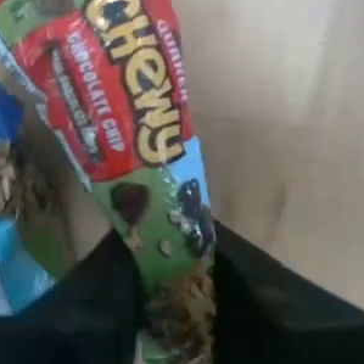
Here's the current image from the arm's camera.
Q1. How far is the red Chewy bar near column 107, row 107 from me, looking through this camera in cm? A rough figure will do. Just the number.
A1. 7

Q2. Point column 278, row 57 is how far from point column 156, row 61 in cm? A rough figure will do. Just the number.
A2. 5

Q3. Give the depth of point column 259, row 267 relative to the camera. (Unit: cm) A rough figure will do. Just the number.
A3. 8

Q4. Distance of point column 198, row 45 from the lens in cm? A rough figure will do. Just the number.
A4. 10

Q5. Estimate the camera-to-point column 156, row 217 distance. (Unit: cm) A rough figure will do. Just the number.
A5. 8

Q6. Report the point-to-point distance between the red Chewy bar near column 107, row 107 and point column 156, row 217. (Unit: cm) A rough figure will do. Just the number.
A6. 2

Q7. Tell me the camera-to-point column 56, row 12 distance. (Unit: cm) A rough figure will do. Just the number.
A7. 6

